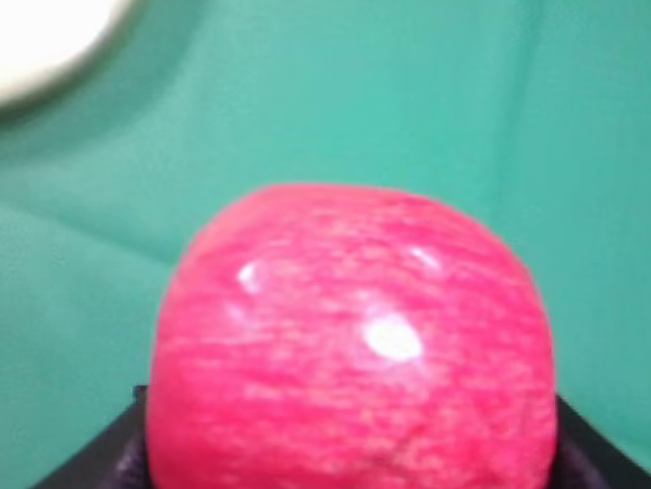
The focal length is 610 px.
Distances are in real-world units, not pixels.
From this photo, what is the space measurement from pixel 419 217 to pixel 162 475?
5.1cm

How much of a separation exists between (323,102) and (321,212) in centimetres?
16.8

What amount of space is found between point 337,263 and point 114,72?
0.21 m

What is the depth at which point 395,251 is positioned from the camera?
0.08m

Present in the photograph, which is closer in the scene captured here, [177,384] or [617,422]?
[177,384]

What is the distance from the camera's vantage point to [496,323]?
0.273 feet

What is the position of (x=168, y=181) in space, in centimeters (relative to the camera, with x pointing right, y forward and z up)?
(-6.3, 25.0, 2.5)

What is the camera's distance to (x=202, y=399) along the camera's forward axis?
79mm

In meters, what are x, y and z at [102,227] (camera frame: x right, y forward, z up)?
(-0.089, 0.250, 0.007)

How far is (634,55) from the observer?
0.24 meters

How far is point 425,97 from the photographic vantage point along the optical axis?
0.24 metres

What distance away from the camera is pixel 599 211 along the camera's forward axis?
23.2 cm

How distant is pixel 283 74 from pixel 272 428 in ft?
0.66

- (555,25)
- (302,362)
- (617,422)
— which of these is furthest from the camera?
(555,25)

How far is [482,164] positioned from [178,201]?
121mm

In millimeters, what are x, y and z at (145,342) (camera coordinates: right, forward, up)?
(-70, 241, -38)

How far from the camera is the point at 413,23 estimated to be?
0.820 feet

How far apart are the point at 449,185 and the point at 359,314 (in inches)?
6.66

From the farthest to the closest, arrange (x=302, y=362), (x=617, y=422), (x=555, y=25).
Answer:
(x=555, y=25) > (x=617, y=422) > (x=302, y=362)

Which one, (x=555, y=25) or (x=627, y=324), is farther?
(x=555, y=25)

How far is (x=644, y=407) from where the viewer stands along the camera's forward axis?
0.22 meters

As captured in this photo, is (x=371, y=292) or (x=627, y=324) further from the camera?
(x=627, y=324)

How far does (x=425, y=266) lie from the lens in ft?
0.27
